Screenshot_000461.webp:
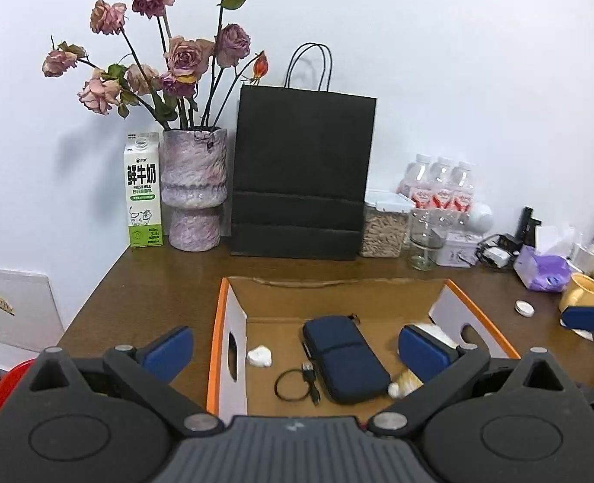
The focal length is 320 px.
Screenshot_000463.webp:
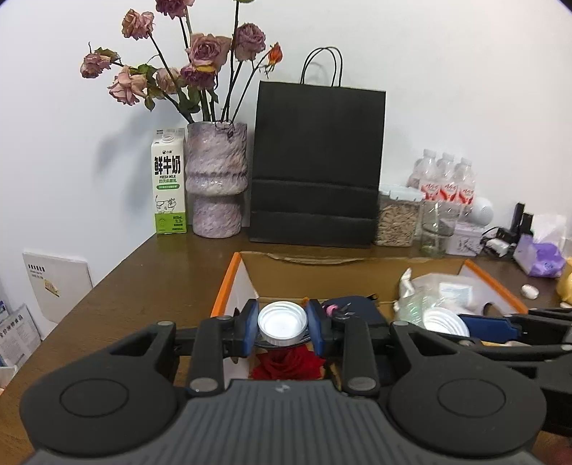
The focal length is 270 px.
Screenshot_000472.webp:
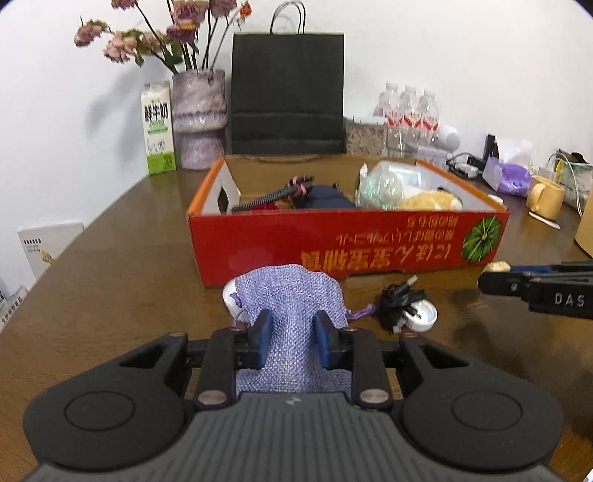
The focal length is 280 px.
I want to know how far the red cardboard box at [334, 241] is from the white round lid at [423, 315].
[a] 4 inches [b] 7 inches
[a] 4 inches

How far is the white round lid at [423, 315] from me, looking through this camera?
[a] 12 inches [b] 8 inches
[b] 8 inches

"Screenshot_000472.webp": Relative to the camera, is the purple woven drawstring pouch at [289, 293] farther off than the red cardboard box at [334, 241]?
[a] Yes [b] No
[b] No

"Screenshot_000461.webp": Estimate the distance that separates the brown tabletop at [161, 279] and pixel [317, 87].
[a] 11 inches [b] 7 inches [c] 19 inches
[c] 19 inches

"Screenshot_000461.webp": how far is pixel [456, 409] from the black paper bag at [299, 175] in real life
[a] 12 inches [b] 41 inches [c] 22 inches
[c] 22 inches

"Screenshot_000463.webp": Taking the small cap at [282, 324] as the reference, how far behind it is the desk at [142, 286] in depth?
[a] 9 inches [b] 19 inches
[a] 9 inches

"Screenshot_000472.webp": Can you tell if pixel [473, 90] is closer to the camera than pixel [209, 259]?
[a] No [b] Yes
[a] No

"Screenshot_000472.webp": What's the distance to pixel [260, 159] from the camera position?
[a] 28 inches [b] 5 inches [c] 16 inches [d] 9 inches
[c] 16 inches

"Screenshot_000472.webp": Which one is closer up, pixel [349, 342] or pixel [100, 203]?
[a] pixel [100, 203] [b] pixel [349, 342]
[b] pixel [349, 342]

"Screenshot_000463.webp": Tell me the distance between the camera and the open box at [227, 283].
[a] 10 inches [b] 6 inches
[a] 10 inches

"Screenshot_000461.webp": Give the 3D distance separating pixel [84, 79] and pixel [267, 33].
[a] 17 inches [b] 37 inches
[a] 17 inches

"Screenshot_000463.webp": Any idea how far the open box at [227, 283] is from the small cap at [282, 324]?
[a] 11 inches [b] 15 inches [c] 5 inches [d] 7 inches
[c] 5 inches

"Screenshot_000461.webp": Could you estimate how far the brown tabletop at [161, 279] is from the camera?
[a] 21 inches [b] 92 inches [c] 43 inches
[a] 21 inches

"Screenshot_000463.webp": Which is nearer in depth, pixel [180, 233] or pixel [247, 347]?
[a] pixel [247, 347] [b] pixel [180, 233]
[a] pixel [247, 347]

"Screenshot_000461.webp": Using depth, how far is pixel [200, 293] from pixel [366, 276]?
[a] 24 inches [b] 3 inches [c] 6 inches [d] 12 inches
[d] 12 inches

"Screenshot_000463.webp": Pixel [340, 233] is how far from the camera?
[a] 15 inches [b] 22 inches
[b] 22 inches

